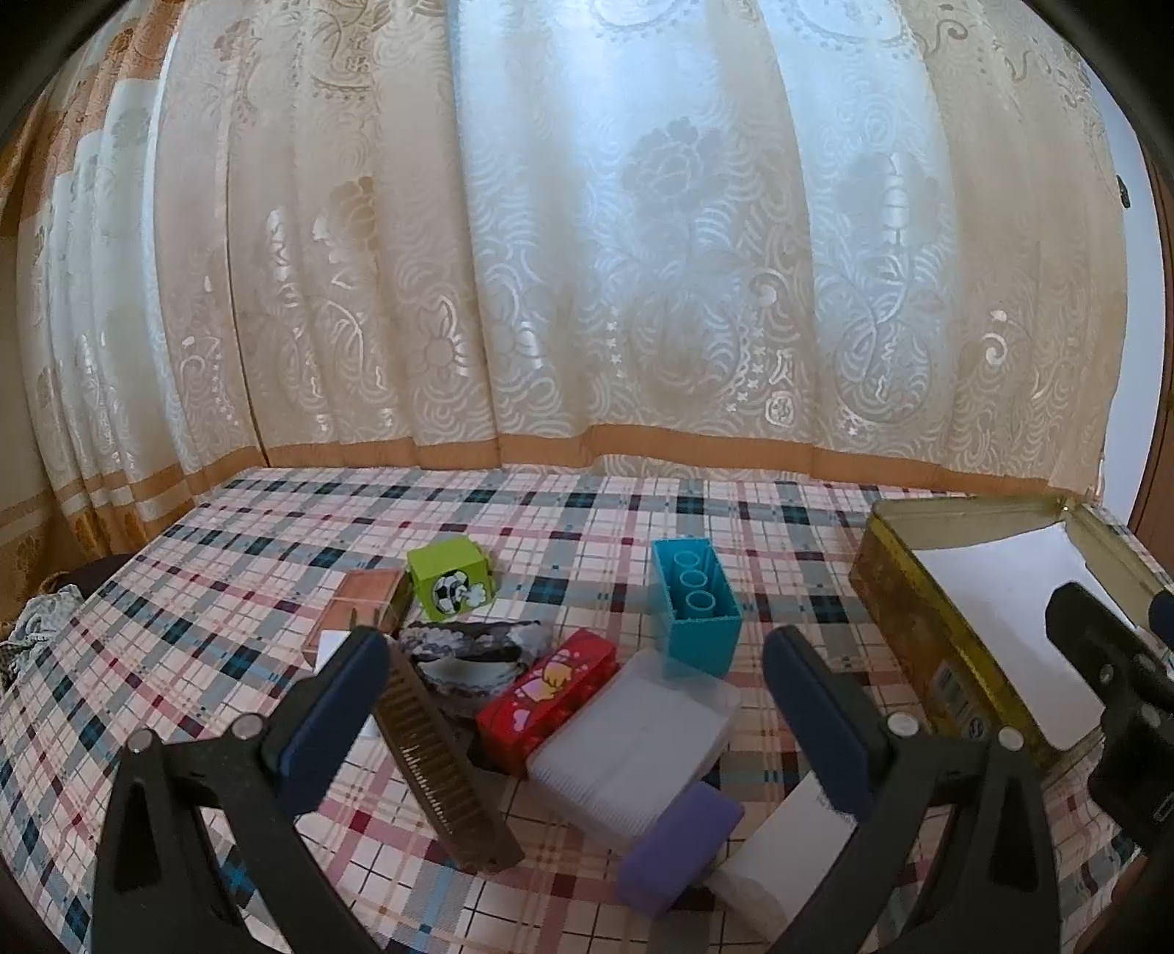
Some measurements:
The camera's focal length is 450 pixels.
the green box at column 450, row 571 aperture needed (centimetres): 4.2
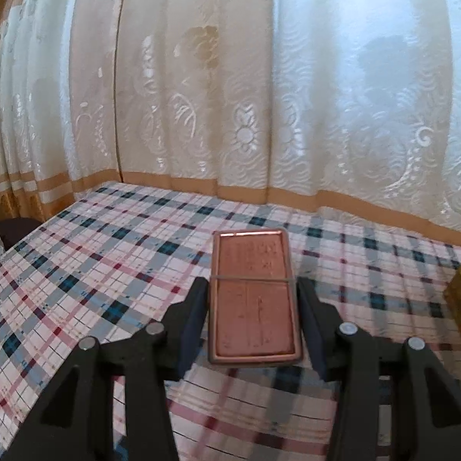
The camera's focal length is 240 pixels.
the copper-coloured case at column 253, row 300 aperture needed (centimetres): 4.0
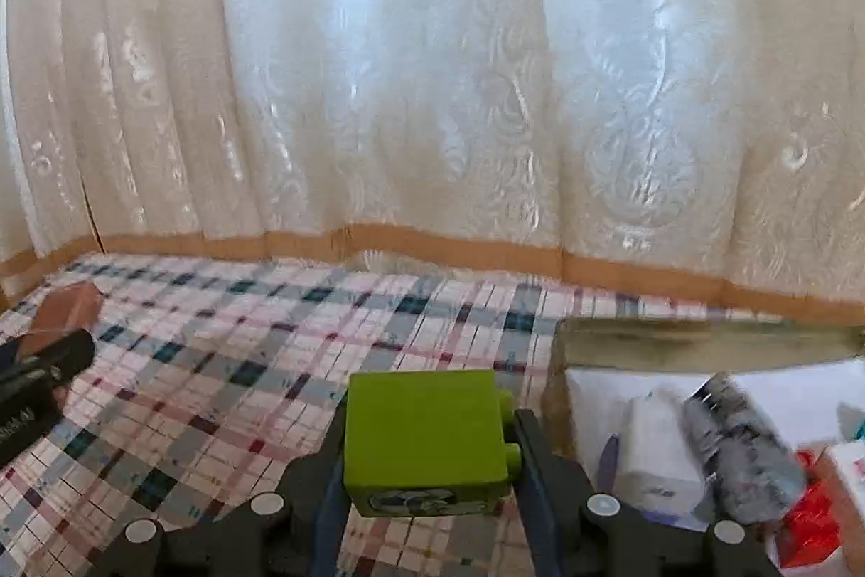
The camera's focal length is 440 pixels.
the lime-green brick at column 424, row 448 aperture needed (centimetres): 3.7
